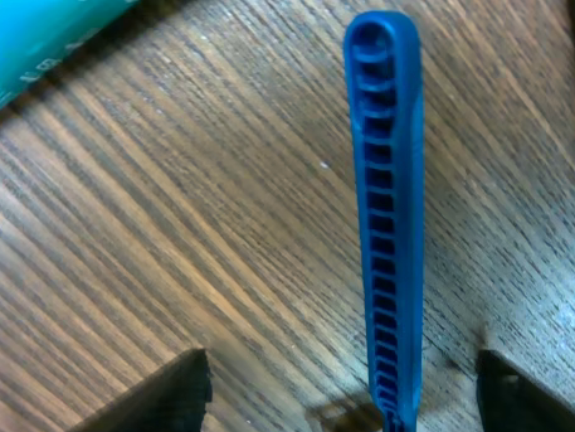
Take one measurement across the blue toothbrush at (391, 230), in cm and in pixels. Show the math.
Real size ≈ 1.3 cm
Edge pixels: (360, 233), (422, 228)
Size in the image = √((422 - 360)² + (233 - 228)²) = 62 px
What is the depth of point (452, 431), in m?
0.11
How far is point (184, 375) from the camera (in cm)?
8.0
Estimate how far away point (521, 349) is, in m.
0.10
